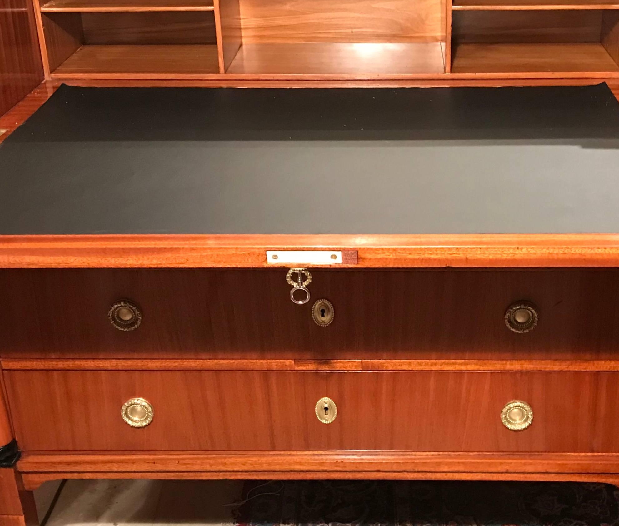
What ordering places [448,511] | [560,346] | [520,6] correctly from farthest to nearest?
[448,511], [520,6], [560,346]

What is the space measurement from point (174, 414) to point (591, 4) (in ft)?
3.42

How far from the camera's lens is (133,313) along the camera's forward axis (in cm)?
136

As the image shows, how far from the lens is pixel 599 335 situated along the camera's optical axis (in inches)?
52.6

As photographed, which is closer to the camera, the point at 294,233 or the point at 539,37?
the point at 294,233

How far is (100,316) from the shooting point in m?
1.37

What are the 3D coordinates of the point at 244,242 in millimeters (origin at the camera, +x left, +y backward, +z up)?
(83, -1132, 26)

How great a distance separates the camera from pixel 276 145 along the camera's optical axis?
142 centimetres

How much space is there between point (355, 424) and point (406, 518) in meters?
0.57

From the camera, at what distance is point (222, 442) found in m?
1.47

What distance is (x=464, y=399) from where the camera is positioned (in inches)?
55.6

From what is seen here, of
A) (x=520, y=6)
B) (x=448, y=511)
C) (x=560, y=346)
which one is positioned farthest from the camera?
(x=448, y=511)

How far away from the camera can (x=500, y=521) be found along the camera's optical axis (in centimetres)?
190

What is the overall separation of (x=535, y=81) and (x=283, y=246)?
78 centimetres

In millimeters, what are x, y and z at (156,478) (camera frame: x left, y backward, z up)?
(263, -1521, -369)

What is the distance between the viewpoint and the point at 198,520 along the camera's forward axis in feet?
6.33

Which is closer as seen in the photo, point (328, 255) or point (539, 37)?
point (328, 255)

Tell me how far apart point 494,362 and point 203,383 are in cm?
46

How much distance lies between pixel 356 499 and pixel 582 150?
975 mm

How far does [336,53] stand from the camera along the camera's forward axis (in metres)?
1.80

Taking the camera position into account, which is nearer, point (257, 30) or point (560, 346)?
point (560, 346)

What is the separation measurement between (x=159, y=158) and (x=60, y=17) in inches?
22.8

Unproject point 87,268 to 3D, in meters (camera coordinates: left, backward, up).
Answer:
(0.32, -1.30, -0.01)
